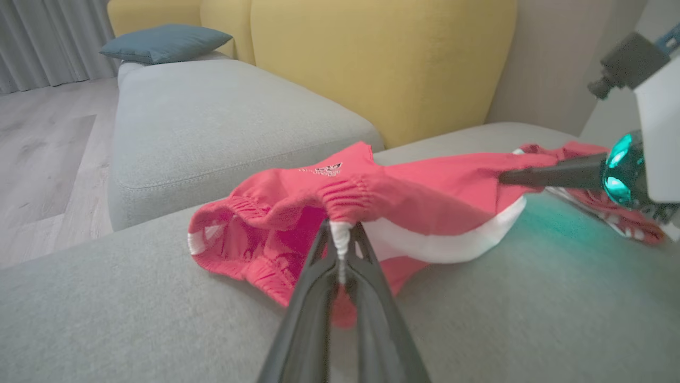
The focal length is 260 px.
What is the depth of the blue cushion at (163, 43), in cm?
127.5
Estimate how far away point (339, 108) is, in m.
0.683
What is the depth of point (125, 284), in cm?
20.3
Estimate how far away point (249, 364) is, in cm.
15.4
